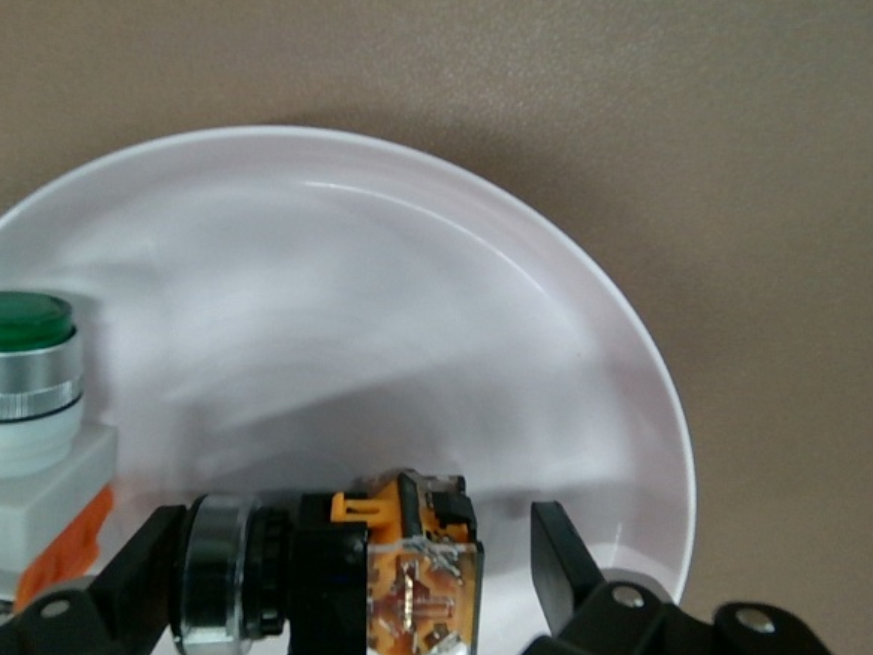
Input: After rotating the frame by 180°, which direction from the green button near (3, 383), right or left, would you look to find the switch near (326, 569)?
A) right
B) left
Output: B
Input: If you kept only the pixel columns with index above width / 2, would the green button near (3, 383) still be visible?
A) no
B) yes
Output: A
